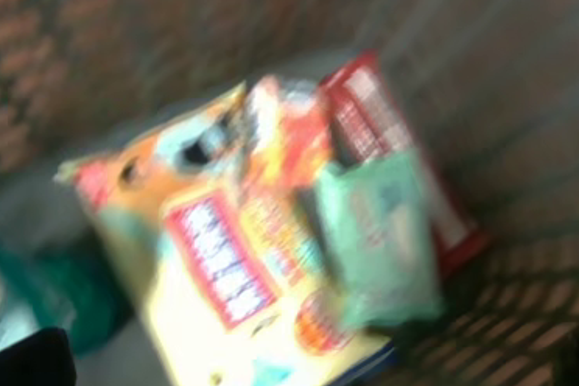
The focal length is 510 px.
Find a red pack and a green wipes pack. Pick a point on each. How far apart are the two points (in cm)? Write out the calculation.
Red pack: pixel (366, 117), depth: about 38.9 cm
Green wipes pack: pixel (371, 196), depth: about 35.5 cm
Gap in the image plane: about 6.0 cm
Depth gap = 38.9 - 35.5 = 3.4 cm
Total distance = sqrt(gap in the image plane^2 + depth gap^2) = sqrt(6.0^2 + 3.4^2) = 6.9 cm
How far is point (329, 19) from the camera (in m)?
0.362
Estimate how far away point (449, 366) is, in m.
0.301
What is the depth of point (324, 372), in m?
0.323
